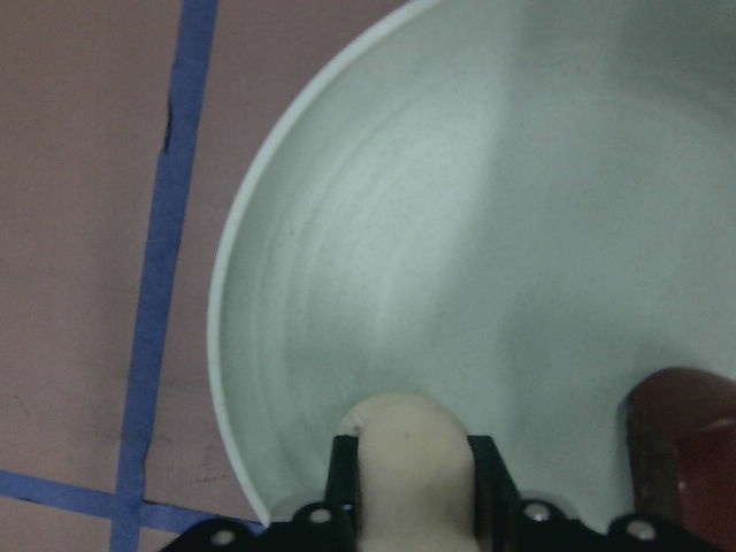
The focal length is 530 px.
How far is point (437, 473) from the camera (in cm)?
13.4
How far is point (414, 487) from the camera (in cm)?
13.2
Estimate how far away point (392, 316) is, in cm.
16.1
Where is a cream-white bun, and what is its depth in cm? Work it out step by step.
Pixel: (414, 461)
Opposite edges: (360, 484), (472, 467)
Size in the image = sqrt((472 - 360)^2 + (484 - 467)^2) = 113 px
True size ≈ 2.9 cm
Depth = focal length * true size / size in the image = 530 * 2.9 / 113 = 13.6 cm
